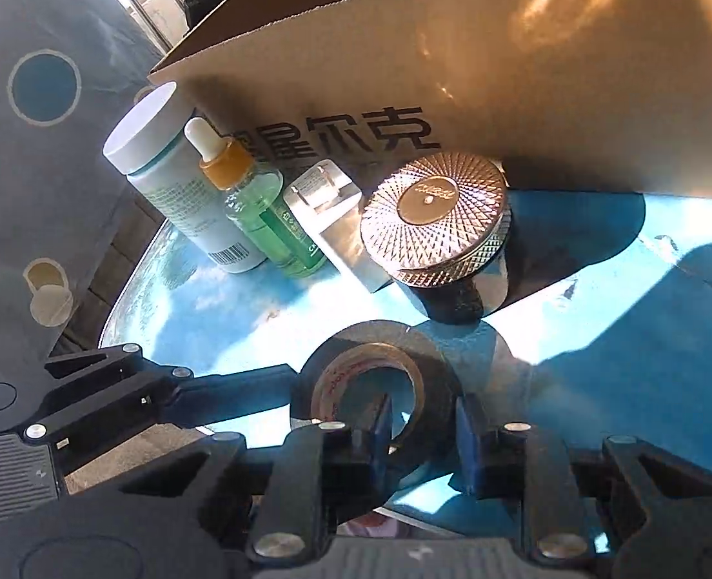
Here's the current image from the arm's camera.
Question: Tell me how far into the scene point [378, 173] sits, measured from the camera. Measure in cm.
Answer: Around 25.7 centimetres.

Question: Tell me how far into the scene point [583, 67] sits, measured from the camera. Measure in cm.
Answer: Around 14.7 centimetres.

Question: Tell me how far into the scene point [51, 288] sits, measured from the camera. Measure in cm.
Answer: Around 114.3 centimetres.

